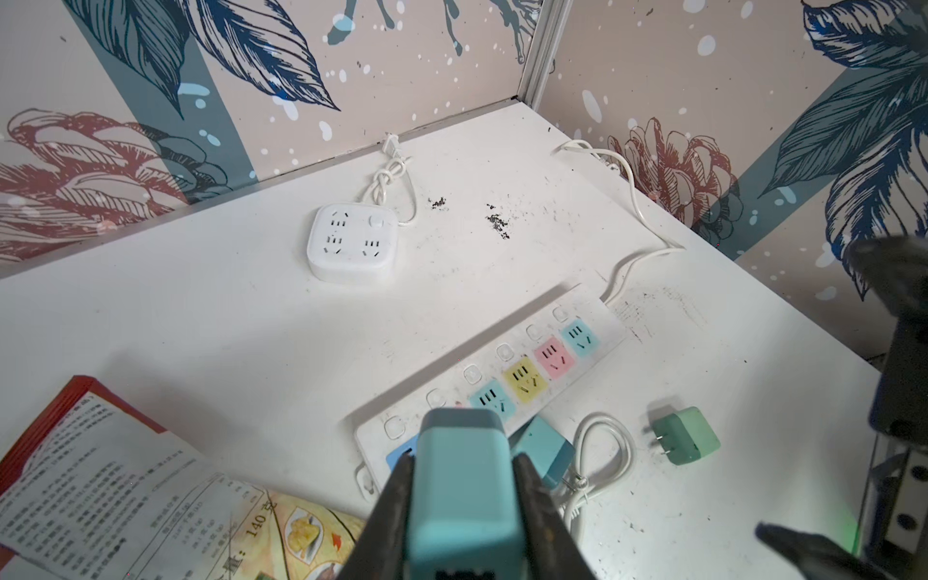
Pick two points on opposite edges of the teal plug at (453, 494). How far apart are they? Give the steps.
Actual span ≈ 2.4 cm
Endpoints: (412, 494), (516, 494)
Apparent span = 516 − 412 = 104 px
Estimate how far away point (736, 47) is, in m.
0.445
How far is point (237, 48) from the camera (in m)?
0.369
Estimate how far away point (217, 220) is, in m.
0.401
